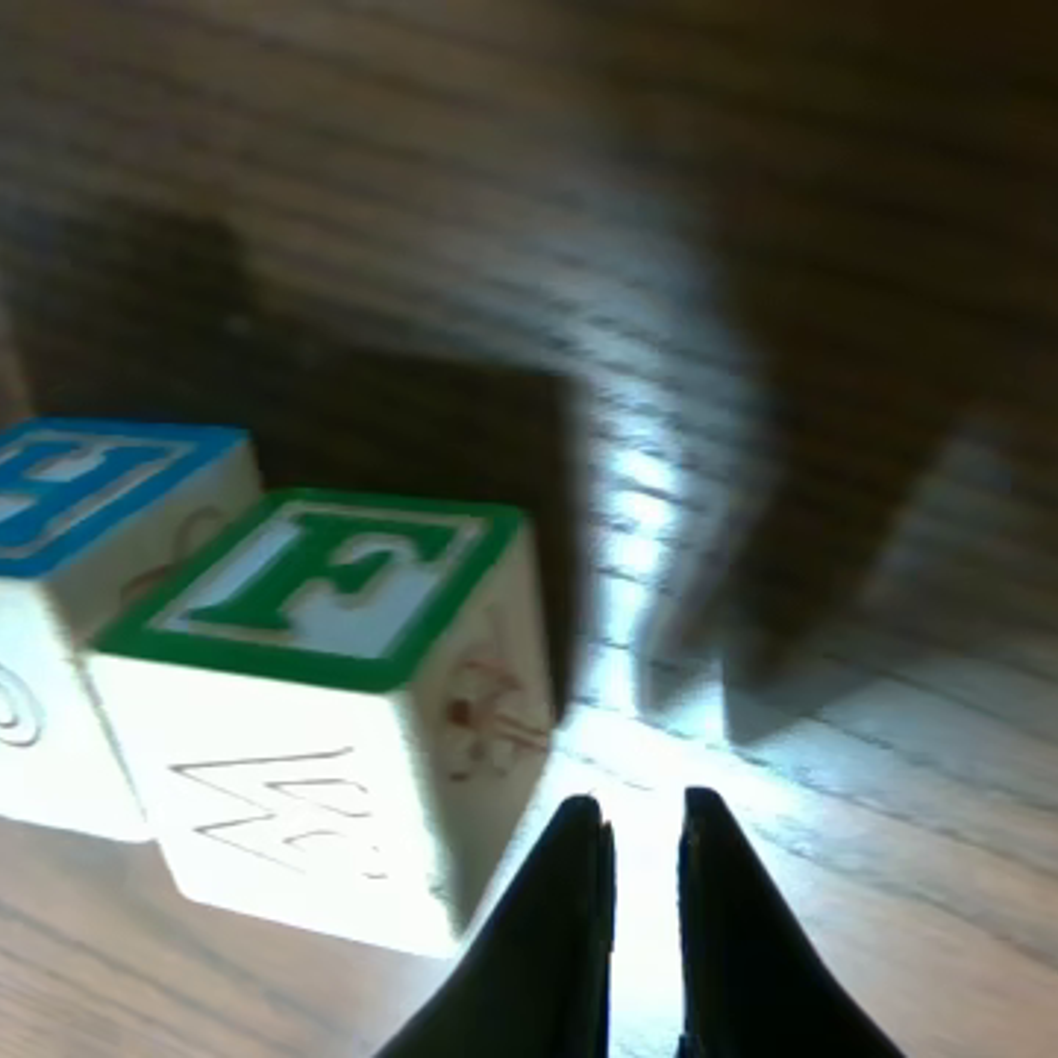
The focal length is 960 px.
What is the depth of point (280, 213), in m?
0.09
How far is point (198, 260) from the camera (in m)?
0.09
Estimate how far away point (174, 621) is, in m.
0.08
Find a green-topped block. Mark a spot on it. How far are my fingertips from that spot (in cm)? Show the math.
Where the fingertips would meet: pixel (624, 875), depth ≈ 9.5 cm
Green-topped block: pixel (324, 674), depth ≈ 7.6 cm
Ahead = object depth − fingertip depth = 7.6 − 9.5 = -1.9 cm
Right of the fingertips ≈ -2.4 cm
Down from the fingertips ≈ -2.3 cm
Straight-line distance = √(ahead² + right² + down²) = √((-1.9)² + (-2.4)² + (-2.3)²) = 3.8 cm
